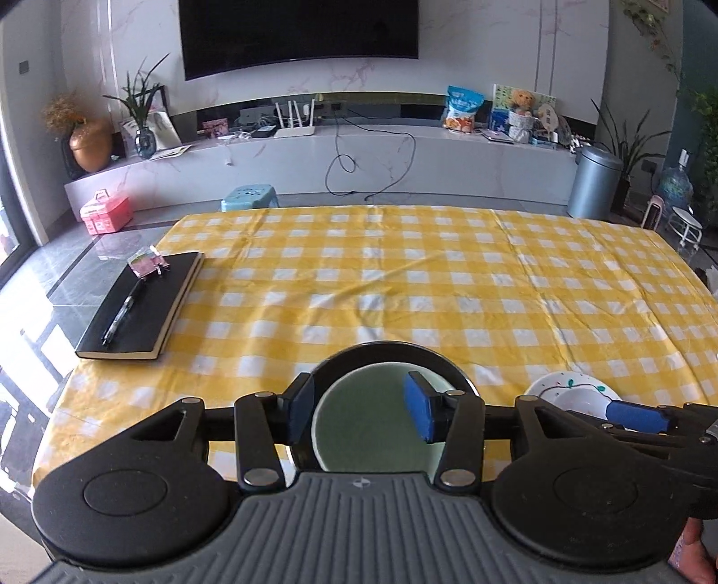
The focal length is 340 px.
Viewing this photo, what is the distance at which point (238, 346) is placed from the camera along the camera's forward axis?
1.250 ft

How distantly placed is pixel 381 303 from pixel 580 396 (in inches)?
10.62

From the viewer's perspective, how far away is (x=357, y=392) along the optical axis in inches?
8.97

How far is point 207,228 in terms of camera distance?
1.989ft

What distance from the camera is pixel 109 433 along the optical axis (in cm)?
27.6

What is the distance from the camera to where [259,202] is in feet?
4.322

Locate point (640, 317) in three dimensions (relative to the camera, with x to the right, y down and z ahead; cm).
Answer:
(45.4, 2.9, 40.1)

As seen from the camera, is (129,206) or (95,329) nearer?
(95,329)

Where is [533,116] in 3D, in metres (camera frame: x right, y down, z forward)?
(0.975, -1.036, 1.497)

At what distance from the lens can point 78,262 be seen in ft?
4.405

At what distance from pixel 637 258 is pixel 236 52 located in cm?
188.7

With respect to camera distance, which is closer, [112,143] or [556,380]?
[556,380]

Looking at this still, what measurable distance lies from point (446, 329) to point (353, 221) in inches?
11.73

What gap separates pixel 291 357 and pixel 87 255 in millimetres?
1787

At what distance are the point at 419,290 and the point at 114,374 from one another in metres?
0.425

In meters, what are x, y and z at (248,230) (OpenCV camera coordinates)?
(-0.206, -0.129, 0.589)

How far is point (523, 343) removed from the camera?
37.7cm

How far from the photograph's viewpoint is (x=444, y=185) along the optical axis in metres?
1.642

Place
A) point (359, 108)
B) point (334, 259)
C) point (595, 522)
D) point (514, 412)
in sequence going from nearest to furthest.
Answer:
point (595, 522)
point (514, 412)
point (334, 259)
point (359, 108)

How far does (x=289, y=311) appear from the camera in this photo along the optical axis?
0.423m

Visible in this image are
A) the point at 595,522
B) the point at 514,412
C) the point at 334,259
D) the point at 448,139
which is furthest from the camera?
the point at 448,139

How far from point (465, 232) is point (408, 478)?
0.565 m

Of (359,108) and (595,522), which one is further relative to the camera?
(359,108)
